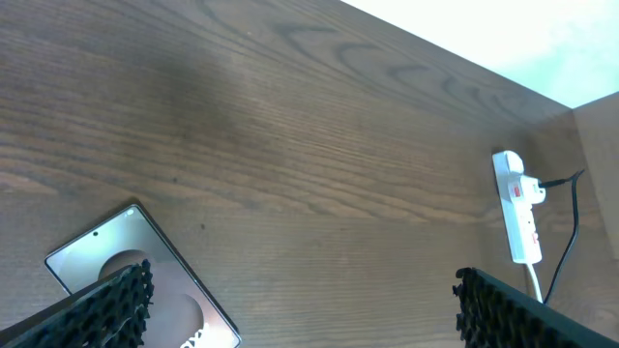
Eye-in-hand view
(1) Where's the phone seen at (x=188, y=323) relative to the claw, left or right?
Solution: Left, judging by the image.
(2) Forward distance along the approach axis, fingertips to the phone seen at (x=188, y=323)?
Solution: Around 4.8 in to go.
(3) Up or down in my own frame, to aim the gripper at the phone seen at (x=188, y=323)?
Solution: It's down.
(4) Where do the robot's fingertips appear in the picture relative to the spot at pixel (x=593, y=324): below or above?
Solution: The robot's fingertips appear above the spot at pixel (x=593, y=324) in the picture.
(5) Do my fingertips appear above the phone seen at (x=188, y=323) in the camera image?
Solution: Yes.
